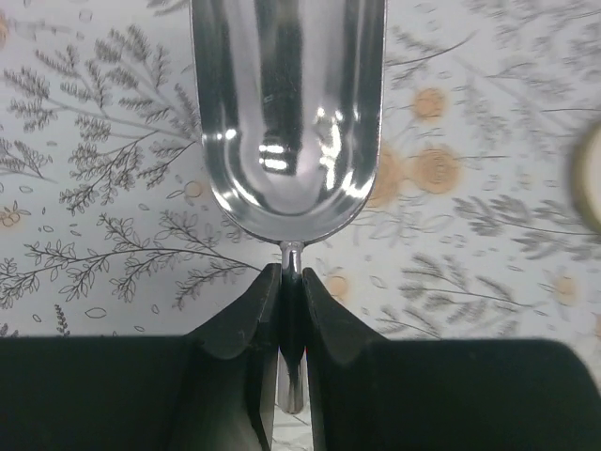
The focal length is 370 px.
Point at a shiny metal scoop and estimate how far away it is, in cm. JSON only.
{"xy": [288, 69], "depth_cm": 13.7}
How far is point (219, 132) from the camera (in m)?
0.14
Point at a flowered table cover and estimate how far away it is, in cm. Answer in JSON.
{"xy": [468, 243], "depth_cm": 21.3}
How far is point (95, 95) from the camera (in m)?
0.20
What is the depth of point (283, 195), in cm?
14.7
